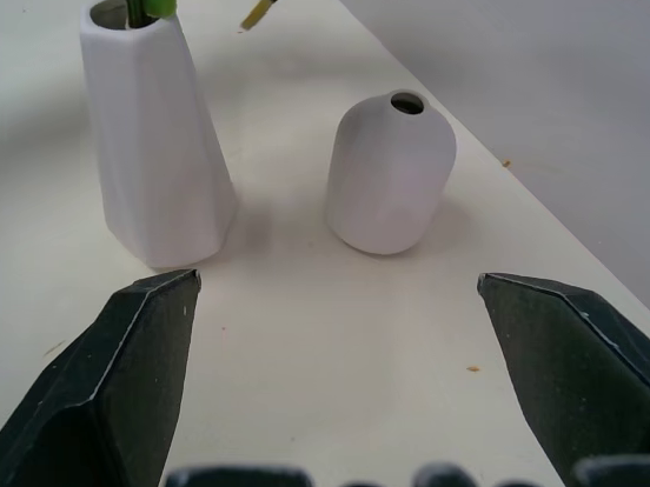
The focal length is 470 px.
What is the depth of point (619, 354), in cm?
6.3
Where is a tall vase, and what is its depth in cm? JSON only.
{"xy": [168, 197], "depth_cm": 24.6}
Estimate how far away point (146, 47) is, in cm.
19.4
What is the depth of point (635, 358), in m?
0.063
